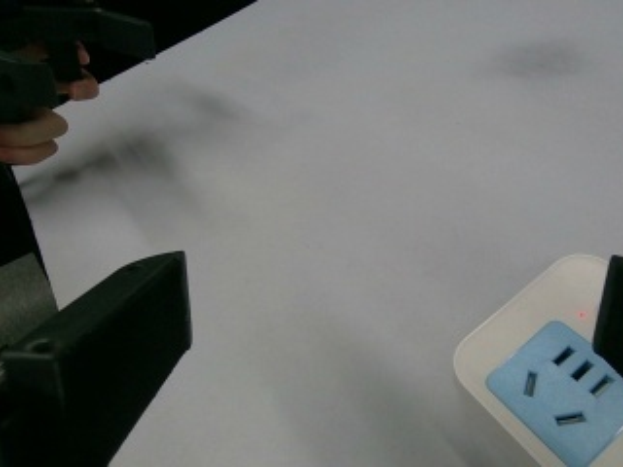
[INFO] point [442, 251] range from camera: 0.20 meters.
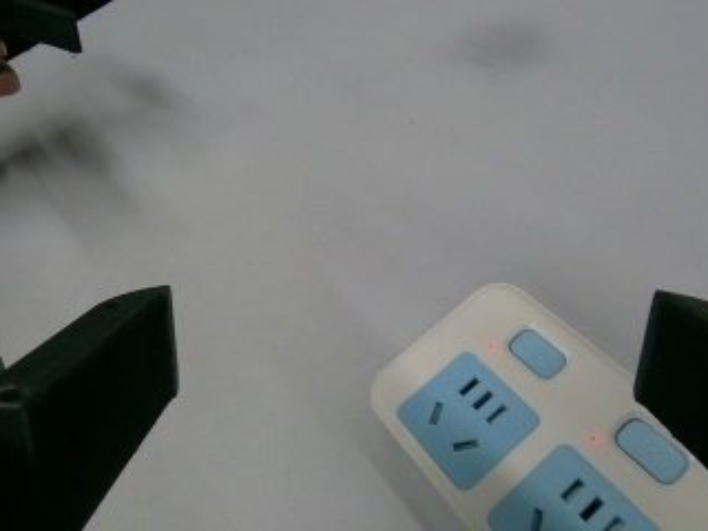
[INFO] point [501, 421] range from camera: 0.15 meters.
